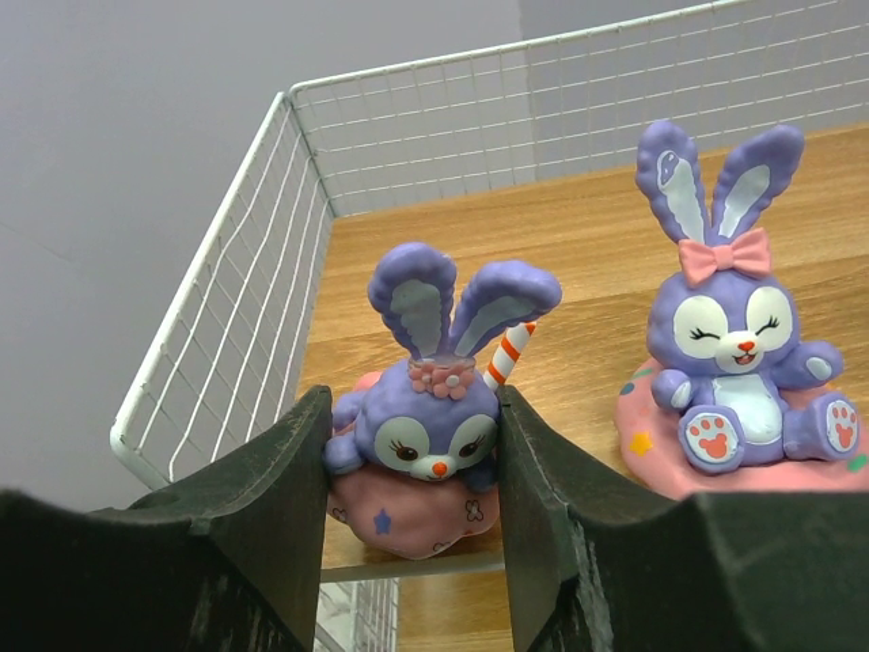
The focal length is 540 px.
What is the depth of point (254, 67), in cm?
42.6
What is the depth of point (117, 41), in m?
0.35
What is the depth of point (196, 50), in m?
0.39
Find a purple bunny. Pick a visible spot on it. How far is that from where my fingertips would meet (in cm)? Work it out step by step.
Where the fingertips would meet: pixel (416, 399), depth ≈ 14.9 cm
Purple bunny: pixel (723, 333), depth ≈ 13.2 cm
Ahead = object depth - fingertip depth = 13.2 - 14.9 = -1.7 cm
Right of the fingertips ≈ 7.7 cm
Down from the fingertips ≈ -1.9 cm
Straight-line distance = √(ahead² + right² + down²) = √((-1.7)² + 7.7² + (-1.9)²) = 8.1 cm
